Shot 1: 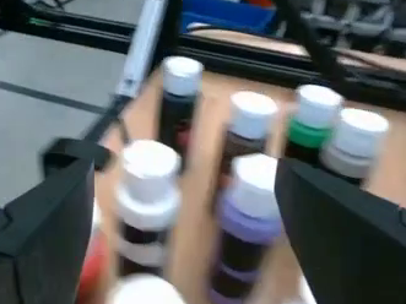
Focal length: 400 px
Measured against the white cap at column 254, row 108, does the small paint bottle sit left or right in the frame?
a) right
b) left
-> b)
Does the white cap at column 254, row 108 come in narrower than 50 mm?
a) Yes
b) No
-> a)
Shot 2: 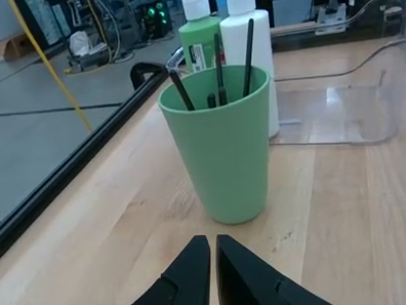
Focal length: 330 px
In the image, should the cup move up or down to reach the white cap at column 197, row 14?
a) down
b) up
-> b)
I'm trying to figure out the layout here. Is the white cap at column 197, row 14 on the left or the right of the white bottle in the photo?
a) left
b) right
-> a)
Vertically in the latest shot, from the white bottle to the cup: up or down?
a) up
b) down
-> b)
